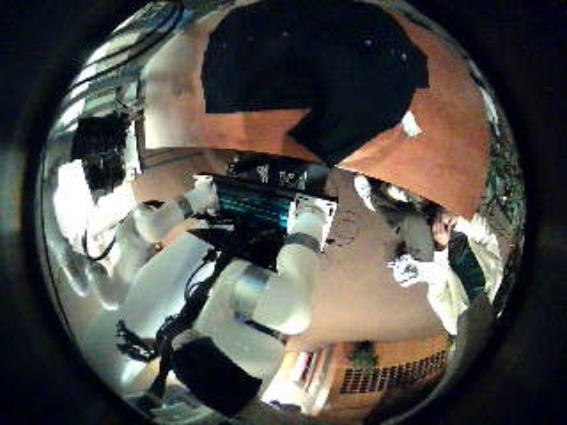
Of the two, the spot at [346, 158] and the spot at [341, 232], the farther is the spot at [341, 232].
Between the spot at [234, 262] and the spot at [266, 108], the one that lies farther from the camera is the spot at [266, 108].
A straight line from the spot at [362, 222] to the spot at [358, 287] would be 1023 millimetres long.
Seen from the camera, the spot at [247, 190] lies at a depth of 474 millimetres.
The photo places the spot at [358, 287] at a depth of 1421 millimetres.
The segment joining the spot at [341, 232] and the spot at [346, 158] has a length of 1084 millimetres.
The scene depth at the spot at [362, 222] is 1069 millimetres.
